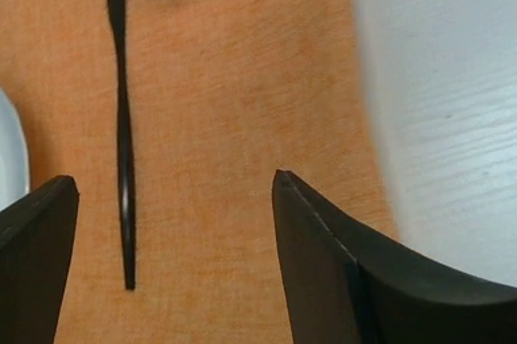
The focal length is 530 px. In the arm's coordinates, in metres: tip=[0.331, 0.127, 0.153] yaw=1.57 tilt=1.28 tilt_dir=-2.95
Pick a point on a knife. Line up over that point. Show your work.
Knife: at (124, 128)
Spot straight below the gripper: (326, 233)
Error right in the picture ≈ -0.114 m
Error up in the picture ≈ 0.070 m
Picture right, in the arm's axes = (cos(yaw), sin(yaw)) = (cos(1.57), sin(1.57)) = (0.001, 1.000)
Picture up, in the arm's axes = (-sin(yaw), cos(yaw)) = (-1.000, 0.001)
Move = error right * picture right + error up * picture up = -0.114 * (0.001, 1.000) + 0.070 * (-1.000, 0.001) = (-0.070, -0.114) m
Goal = tip + move = (0.331, 0.127) + (-0.070, -0.114) = (0.261, 0.013) m
Distance to move = sqrt((-0.070)^2 + (-0.114)^2) = 0.134 m
Lined up to begin with (within 0.02 m)? 0.134 >= 0.02, so no
